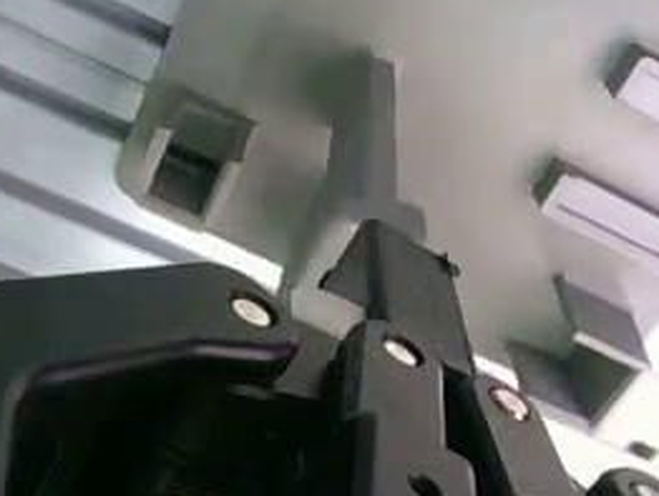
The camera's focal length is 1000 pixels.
<question>Judge whether the point at column 162, row 16 lies more than 27 centimetres away from the camera.
A. No
B. Yes</question>
<answer>B</answer>
<question>In this image, which is closer: the point at column 589, row 39 or the point at column 74, row 253?
A. the point at column 589, row 39
B. the point at column 74, row 253</question>
<answer>A</answer>
<question>Now find how far the point at column 589, row 39 is from the point at column 454, row 245.
A. 2 centimetres
B. 9 centimetres
C. 1 centimetre
D. 5 centimetres</question>
<answer>B</answer>
<question>Now find how far the point at column 74, row 253 is from the point at column 204, row 117.
A. 5 centimetres
B. 9 centimetres</question>
<answer>B</answer>
<question>does the point at column 237, row 36 exceed 80 centimetres in distance from the camera
A. No
B. Yes</question>
<answer>A</answer>
<question>how far is it the point at column 451, row 222 to the point at column 162, row 16
A. 13 centimetres
B. 26 centimetres</question>
<answer>A</answer>
